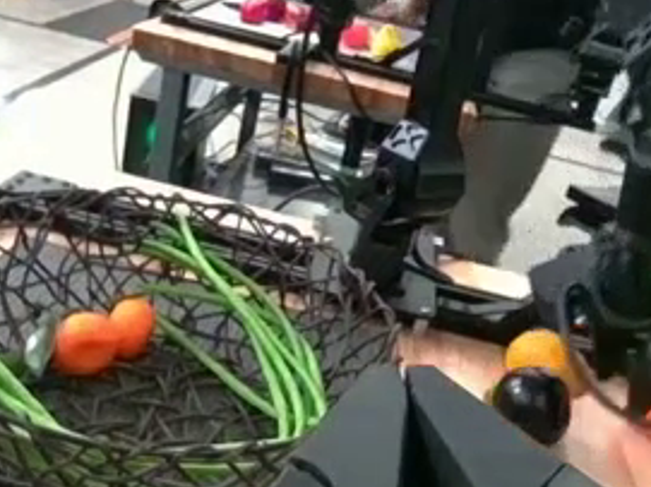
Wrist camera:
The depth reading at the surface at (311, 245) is eighty centimetres.
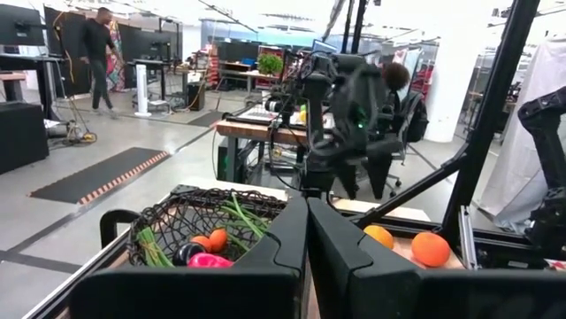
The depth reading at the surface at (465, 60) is four hundred fifty-three centimetres.
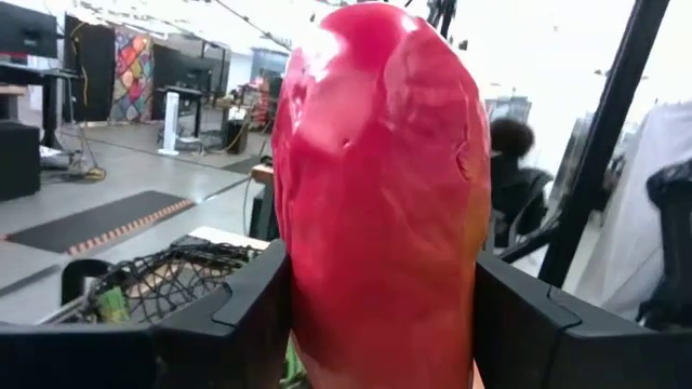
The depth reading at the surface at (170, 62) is five hundred thirty-seven centimetres.
